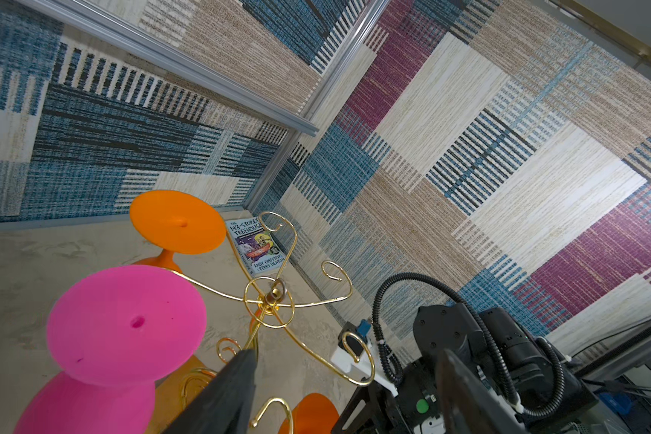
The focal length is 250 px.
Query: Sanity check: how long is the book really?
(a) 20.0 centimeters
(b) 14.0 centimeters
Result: a
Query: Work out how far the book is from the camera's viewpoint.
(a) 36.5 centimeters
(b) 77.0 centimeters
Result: b
